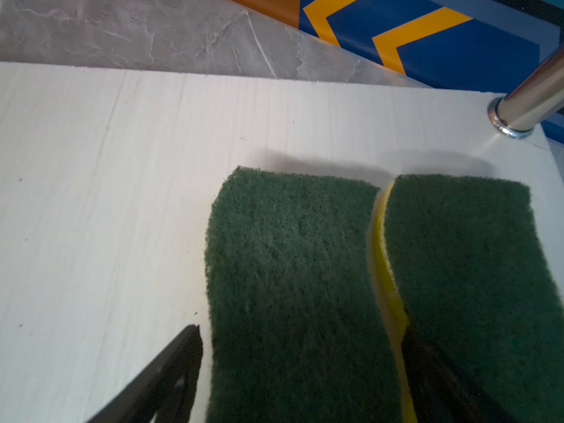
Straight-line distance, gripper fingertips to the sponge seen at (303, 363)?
0.010 m
